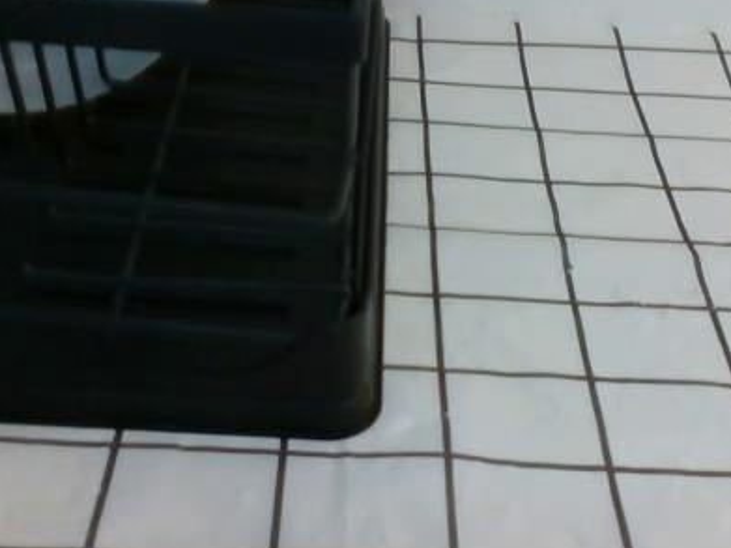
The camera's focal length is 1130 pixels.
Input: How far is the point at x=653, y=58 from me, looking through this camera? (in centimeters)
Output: The depth is 59.6 centimeters.
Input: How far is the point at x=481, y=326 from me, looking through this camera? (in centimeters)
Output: The depth is 41.5 centimeters.
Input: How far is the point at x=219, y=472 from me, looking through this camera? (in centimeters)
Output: The depth is 35.2 centimeters.
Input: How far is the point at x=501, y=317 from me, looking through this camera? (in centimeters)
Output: The depth is 42.1 centimeters.
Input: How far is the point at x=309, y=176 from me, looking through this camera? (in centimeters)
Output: The depth is 47.1 centimeters.
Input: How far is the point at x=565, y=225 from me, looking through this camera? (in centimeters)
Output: The depth is 47.1 centimeters.
